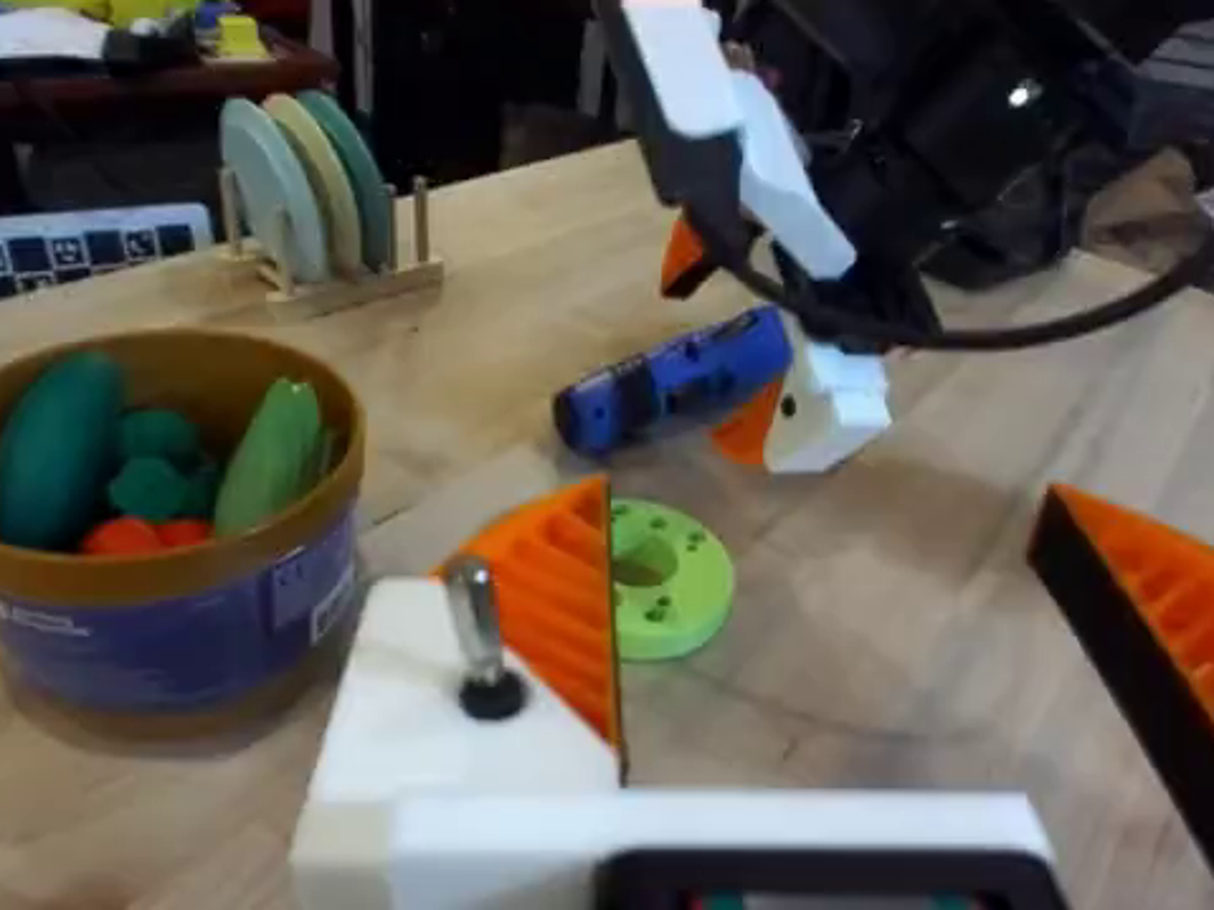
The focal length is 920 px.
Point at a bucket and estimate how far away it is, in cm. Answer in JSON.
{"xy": [160, 642], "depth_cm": 28.3}
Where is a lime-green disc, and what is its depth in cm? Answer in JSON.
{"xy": [667, 556], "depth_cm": 41.8}
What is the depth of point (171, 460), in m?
0.353
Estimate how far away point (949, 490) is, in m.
0.518
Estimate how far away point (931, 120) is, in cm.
34.7
